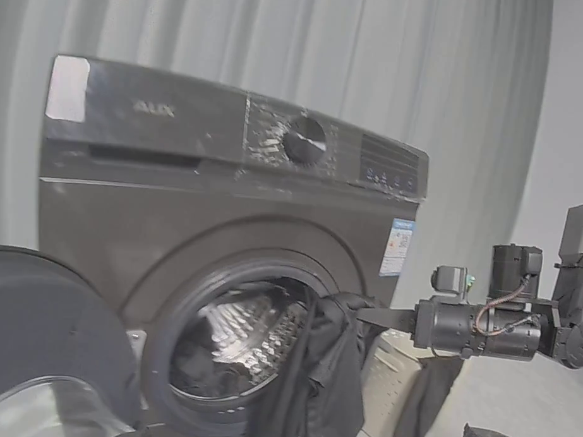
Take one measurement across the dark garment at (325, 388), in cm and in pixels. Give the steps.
Real size ≈ 12.2 cm
Edge pixels: (282, 365), (362, 408)
Size in the image = sqrt((362 - 282)^2 + (408 - 365)^2) = 91 px
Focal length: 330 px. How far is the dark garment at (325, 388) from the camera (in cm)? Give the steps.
Distance = focal length * real size / size in the image = 330 * 12.2 / 91 = 44.2 cm
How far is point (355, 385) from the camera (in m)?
0.408
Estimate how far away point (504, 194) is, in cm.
198.9
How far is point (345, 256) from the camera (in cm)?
54.0
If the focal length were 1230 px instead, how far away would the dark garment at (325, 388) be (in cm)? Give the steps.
Distance = focal length * real size / size in the image = 1230 * 12.2 / 91 = 164.9 cm
